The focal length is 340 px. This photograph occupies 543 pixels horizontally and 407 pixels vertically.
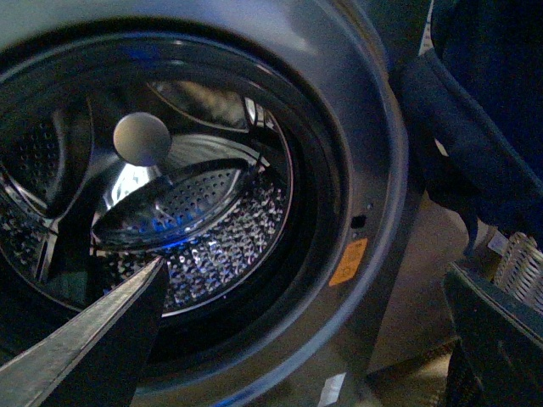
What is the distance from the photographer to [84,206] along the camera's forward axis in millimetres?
702

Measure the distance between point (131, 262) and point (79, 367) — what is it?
29.12 inches

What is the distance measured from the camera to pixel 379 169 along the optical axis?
0.37 metres

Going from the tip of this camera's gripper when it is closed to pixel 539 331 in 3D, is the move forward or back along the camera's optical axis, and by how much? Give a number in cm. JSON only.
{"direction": "back", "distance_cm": 3.2}

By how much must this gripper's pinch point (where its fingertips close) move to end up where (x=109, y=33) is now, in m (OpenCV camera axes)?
(-0.118, -0.135, 0.121)

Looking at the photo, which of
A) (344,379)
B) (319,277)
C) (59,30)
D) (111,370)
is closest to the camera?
(111,370)

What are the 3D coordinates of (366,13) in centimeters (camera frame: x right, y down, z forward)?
(7.9, -16.4, 28.1)

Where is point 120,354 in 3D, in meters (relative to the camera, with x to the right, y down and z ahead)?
(-0.033, 0.032, 0.074)

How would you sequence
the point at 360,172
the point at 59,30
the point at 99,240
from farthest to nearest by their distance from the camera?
the point at 99,240 → the point at 360,172 → the point at 59,30

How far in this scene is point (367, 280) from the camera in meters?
0.46

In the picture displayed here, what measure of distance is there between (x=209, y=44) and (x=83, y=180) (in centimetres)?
55.2

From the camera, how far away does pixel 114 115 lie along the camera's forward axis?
65.4 cm

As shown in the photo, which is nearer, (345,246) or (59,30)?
(59,30)

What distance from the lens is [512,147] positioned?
0.792ft

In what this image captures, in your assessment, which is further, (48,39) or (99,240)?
(99,240)

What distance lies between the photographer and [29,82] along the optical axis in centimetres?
21.6

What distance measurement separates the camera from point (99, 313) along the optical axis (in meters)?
0.07

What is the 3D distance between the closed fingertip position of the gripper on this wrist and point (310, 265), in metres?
0.33

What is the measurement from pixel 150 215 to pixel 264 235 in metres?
0.28

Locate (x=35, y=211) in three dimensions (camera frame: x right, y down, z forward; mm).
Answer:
(-461, 6, 655)

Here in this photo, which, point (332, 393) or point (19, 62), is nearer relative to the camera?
point (19, 62)

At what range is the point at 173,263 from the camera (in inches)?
29.61

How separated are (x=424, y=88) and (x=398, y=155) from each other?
91mm

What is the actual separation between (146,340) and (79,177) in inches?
27.36

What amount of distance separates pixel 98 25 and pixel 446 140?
272 millimetres

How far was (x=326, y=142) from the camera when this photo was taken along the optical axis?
335mm

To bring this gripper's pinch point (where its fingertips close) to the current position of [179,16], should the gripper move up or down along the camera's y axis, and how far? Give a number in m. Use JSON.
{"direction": "up", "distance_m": 0.150}
